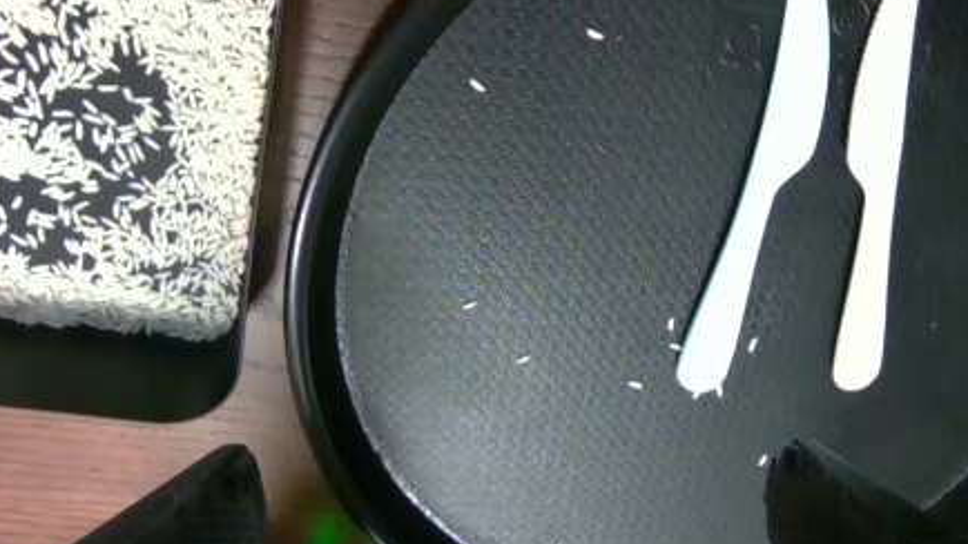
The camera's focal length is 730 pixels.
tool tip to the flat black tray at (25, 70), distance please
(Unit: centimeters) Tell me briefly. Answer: The distance separating the flat black tray at (25, 70) from the fingertips is 22.6 centimeters.
